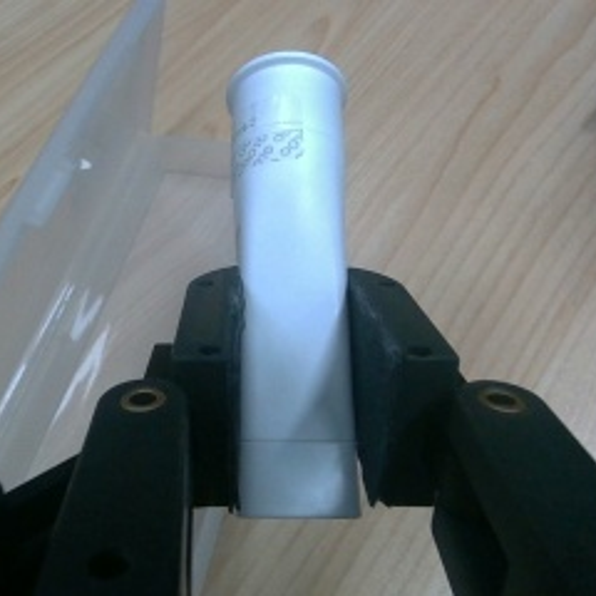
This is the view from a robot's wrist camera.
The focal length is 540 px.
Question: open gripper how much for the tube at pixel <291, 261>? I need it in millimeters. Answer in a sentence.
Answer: The real-world width of the tube at pixel <291, 261> is close to 18 millimeters.

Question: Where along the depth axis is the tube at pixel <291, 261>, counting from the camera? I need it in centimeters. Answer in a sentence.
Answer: The depth of the tube at pixel <291, 261> is 9.6 centimeters.

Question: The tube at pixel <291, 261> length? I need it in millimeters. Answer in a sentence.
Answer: The object referred to as the tube at pixel <291, 261> is roughly 87 millimeters long.

